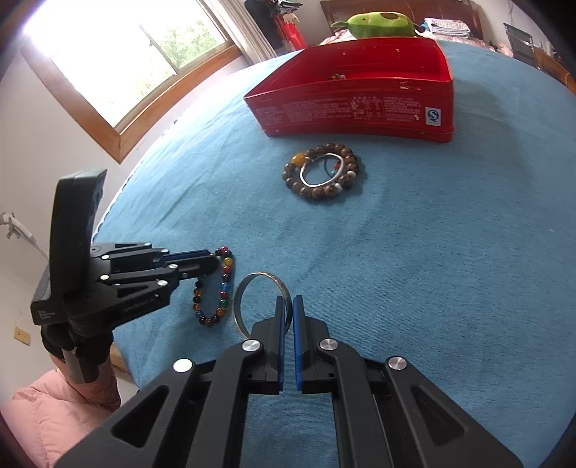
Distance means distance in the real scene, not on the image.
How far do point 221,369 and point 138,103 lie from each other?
5.718 feet

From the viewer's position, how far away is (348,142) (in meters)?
0.214

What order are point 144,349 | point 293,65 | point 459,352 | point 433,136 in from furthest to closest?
point 293,65 > point 144,349 > point 433,136 > point 459,352

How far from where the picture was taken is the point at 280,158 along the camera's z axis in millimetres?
246

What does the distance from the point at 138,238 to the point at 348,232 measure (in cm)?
34.1

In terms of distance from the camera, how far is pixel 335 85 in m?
0.171

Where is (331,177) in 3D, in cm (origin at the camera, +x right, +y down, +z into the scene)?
(4.1, -6.4, 20.0)

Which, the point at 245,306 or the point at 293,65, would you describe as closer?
the point at 245,306

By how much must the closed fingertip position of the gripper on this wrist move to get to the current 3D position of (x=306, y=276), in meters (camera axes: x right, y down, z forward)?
(0.013, -0.013, 0.034)

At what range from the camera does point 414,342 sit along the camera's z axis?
0.365ft

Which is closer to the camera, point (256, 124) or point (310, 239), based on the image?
point (310, 239)

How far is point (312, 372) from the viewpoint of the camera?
0.228 feet

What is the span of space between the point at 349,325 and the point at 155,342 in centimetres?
20.7

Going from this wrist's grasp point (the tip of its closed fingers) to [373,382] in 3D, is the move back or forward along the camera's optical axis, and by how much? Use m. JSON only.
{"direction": "back", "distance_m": 0.066}

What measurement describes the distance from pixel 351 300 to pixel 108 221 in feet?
2.190

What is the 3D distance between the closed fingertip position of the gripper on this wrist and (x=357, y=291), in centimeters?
4.8

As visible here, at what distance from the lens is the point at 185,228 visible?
10.40 inches

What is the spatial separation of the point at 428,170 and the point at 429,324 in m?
0.129

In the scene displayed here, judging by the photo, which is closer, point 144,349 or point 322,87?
point 322,87

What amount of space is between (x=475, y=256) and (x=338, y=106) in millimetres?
189

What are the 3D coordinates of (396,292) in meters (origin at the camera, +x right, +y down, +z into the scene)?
(0.071, 0.031, 0.131)

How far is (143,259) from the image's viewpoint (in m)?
0.177

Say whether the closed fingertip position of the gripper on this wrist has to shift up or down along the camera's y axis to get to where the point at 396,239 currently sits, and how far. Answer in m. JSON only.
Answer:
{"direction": "up", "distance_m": 0.041}

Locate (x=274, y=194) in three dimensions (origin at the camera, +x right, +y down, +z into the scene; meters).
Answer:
(-0.014, -0.052, 0.220)

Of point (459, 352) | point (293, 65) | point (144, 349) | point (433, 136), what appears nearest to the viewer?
point (459, 352)

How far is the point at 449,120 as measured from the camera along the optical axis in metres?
0.141

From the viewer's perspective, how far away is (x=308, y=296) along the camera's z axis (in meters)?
0.156
